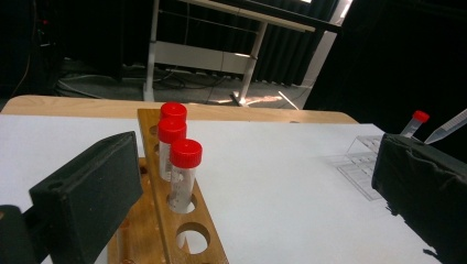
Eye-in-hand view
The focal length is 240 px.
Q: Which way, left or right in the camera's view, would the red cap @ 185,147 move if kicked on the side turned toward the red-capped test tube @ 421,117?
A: left
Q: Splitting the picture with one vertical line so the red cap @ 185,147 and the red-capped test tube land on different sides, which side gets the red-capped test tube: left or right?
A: right
